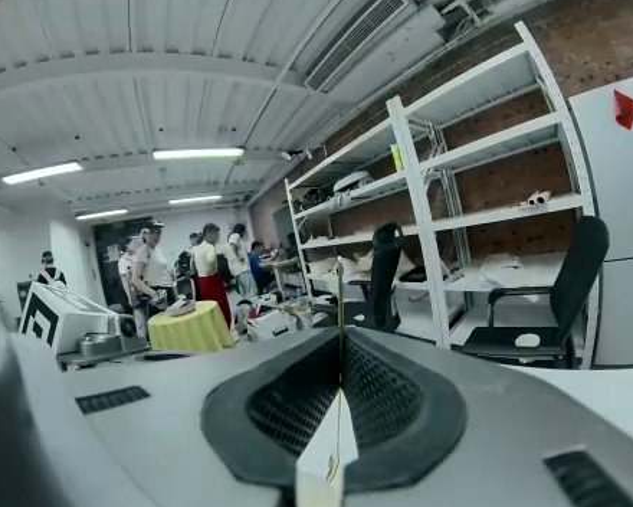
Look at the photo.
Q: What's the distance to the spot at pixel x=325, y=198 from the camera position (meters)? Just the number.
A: 2.462
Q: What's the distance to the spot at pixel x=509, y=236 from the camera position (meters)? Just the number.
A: 1.359
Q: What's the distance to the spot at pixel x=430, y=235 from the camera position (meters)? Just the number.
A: 1.360
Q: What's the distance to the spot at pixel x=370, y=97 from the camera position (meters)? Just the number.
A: 2.017
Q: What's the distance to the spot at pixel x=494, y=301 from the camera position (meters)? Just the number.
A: 0.923
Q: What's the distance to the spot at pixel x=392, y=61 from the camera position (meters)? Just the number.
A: 1.464
